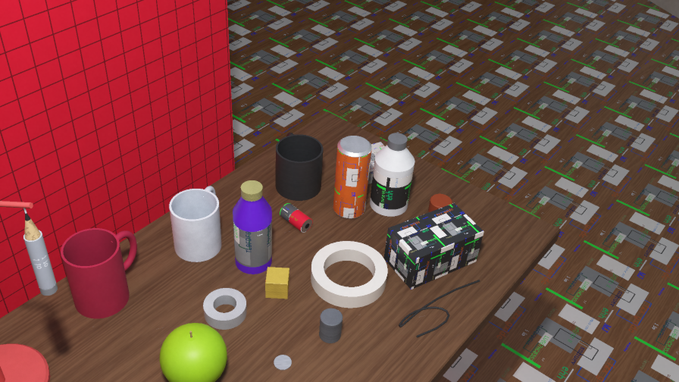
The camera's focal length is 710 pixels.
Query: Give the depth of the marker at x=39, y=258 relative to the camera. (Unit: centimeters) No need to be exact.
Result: 68
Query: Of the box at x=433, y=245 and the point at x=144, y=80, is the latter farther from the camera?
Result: Yep.
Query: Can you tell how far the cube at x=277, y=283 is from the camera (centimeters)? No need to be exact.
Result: 100
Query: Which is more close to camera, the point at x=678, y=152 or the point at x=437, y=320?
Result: point at x=437, y=320
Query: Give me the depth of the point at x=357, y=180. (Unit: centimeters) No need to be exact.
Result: 110
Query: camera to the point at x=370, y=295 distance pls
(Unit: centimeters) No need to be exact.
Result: 101
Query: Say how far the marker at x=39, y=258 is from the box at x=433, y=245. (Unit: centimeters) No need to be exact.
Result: 54
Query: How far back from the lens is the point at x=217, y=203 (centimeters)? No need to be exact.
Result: 104
